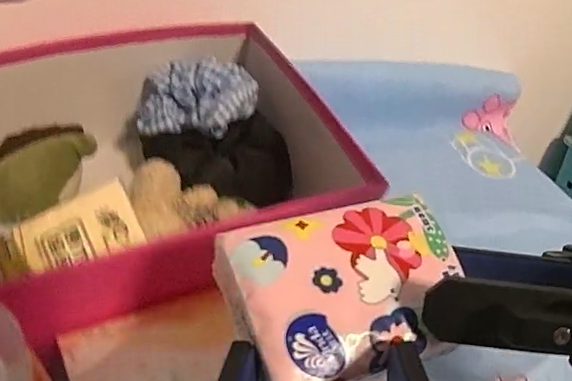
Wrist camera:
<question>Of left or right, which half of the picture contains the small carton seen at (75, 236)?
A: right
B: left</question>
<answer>B</answer>
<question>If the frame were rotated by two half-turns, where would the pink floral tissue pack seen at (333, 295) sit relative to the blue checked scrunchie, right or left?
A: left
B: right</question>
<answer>B</answer>
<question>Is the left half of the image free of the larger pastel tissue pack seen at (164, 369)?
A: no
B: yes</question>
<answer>A</answer>
